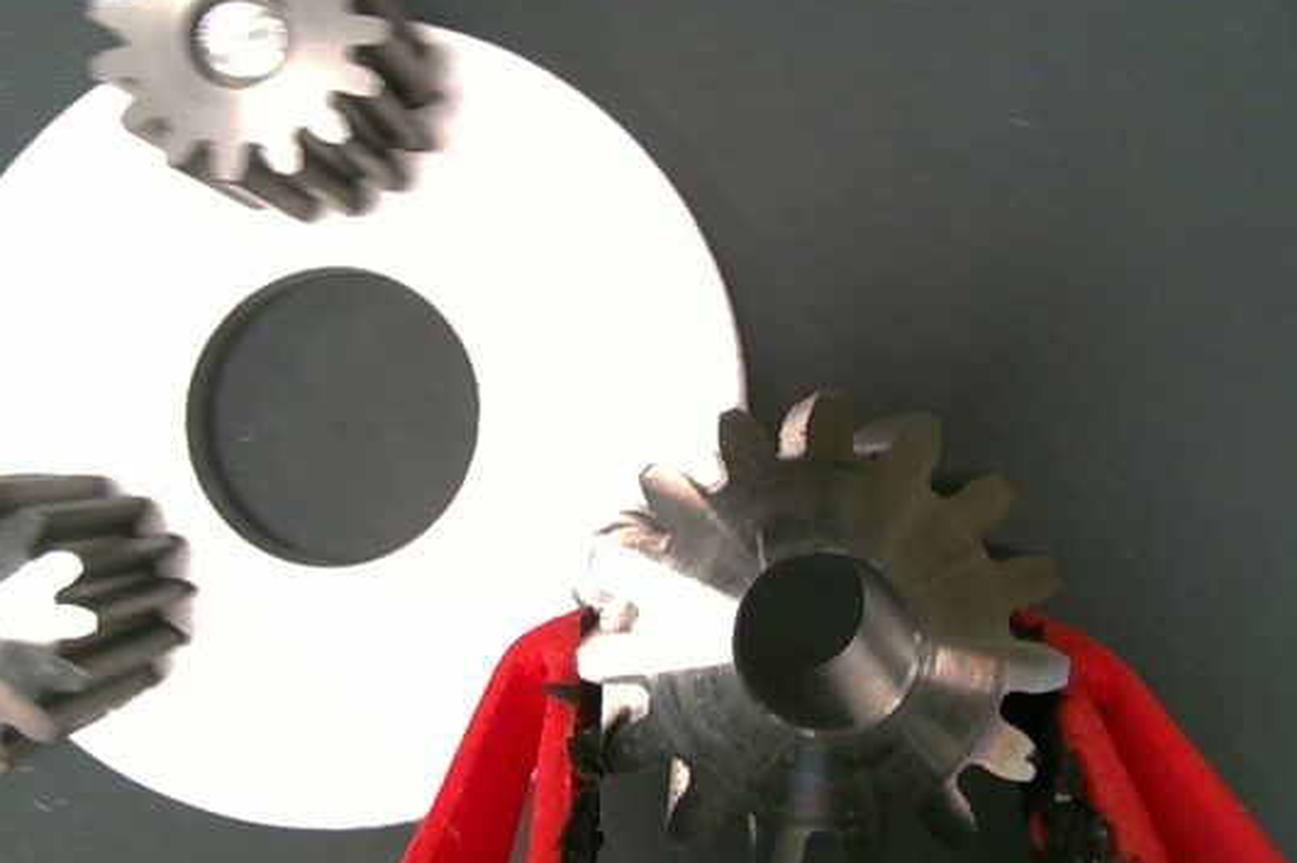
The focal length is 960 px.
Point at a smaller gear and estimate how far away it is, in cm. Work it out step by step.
Pixel: (45, 596)
Edge pixels: (53, 476), (53, 742)
Size in the image = 742 − 476 = 266 px
Actual size ≈ 4.0 cm
Depth = focal length × actual size / size in the image = 960 × 4.0 / 266 = 14.4 cm
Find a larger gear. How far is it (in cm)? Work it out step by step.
Pixel: (803, 647)
Edge pixels: (671, 791), (987, 475)
Size in the image = √((987 − 671)² + (791 − 475)²) = 447 px
Actual size ≈ 3.8 cm
Depth = focal length × actual size / size in the image = 960 × 3.8 / 447 = 8.2 cm
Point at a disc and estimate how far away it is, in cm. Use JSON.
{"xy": [315, 705], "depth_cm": 16.0}
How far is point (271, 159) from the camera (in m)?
0.137
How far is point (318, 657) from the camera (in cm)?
16.0
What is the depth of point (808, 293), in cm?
17.4
